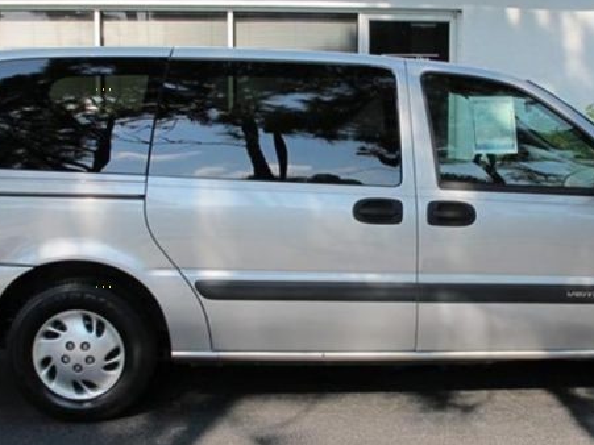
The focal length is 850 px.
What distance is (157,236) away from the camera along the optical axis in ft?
13.8

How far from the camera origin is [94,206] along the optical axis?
423cm

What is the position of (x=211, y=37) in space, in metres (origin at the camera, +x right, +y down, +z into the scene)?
(-0.92, -2.00, 9.31)

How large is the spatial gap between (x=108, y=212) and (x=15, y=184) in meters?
0.48

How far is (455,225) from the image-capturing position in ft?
13.8

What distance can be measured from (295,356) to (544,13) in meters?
6.40

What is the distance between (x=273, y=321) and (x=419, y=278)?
76 cm

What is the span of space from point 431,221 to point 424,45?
5628 mm

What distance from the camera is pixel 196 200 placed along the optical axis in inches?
165

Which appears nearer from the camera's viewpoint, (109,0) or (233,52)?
(233,52)

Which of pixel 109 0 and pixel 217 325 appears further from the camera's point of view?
pixel 109 0

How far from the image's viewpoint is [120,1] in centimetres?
923

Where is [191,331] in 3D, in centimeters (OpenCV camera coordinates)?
(-52, 54, 431)

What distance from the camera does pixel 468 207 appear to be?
13.7ft

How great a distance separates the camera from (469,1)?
9.19 metres

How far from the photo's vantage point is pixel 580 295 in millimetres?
4250

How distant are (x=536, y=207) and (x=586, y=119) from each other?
23.0 inches

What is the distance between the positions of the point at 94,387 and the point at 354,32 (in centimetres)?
599

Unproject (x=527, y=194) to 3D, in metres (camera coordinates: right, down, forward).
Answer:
(1.17, -0.14, 4.25)

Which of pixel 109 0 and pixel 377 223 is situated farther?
pixel 109 0

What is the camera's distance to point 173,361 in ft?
14.7
